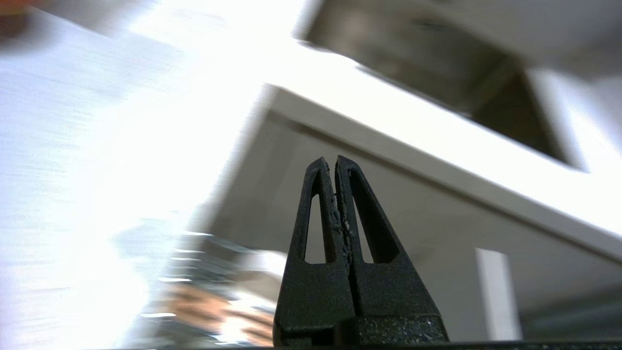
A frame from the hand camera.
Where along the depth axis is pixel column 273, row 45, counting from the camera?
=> It's about 40.2 cm away.
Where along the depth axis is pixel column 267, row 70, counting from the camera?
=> It's about 37.5 cm away.
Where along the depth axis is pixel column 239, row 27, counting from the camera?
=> It's about 40.2 cm away.
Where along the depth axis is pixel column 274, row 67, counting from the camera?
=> It's about 38.2 cm away.
